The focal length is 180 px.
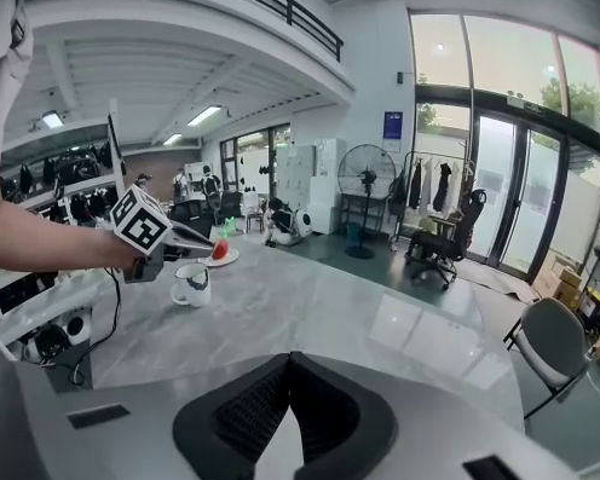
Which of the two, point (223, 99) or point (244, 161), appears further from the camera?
point (244, 161)

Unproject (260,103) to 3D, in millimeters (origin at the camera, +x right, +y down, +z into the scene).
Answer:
(-795, -2967, 3482)

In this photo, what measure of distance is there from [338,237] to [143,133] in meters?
5.579

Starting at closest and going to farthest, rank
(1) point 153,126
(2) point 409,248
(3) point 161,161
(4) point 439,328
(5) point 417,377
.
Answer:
1. (5) point 417,377
2. (4) point 439,328
3. (2) point 409,248
4. (1) point 153,126
5. (3) point 161,161

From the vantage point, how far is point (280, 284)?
1.673 ft

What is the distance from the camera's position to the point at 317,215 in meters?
3.373

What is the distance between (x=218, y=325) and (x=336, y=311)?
27.6 cm

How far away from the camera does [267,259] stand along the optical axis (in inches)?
26.14

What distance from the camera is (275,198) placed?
2.993 meters

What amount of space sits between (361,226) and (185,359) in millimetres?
3085

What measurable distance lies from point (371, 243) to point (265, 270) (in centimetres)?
278.1

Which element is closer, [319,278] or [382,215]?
[319,278]

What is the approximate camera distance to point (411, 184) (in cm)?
267.0

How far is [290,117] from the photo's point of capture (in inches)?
145.47

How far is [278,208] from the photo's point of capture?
116.78 inches

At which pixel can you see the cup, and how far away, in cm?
[191, 284], 36.4 cm

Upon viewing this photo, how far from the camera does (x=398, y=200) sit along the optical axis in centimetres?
279.5

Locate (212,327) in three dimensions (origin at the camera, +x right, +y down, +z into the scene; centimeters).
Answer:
(-19.0, 18.6, 34.1)
